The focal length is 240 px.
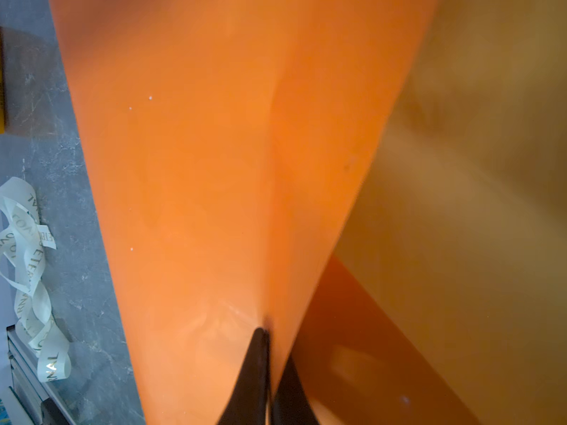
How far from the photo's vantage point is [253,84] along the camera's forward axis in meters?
0.083

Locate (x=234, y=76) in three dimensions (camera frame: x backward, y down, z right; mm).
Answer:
(-86, -47, -19)

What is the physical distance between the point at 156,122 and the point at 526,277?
0.148 m

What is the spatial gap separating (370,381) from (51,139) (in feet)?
1.105

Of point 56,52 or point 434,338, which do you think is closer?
point 434,338

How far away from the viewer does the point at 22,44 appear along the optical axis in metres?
0.245

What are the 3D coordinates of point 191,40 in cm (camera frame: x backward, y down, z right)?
(-9.5, -6.7, -3.9)

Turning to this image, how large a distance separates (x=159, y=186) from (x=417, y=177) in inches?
4.43

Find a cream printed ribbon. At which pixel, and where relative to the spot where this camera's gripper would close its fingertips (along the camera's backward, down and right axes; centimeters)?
(26, 258), offset (-17.0, 0.4, -30.1)

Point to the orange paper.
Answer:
[217,147]

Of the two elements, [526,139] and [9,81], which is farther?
[9,81]

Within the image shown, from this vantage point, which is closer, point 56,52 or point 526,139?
point 526,139

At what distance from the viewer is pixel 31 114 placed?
253 millimetres

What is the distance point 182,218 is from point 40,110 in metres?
0.275

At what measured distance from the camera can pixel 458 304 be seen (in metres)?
0.080

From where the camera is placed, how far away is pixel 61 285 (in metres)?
0.262

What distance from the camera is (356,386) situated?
0.325 feet

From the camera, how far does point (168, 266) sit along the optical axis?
12.2 cm

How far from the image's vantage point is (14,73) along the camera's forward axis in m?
0.269
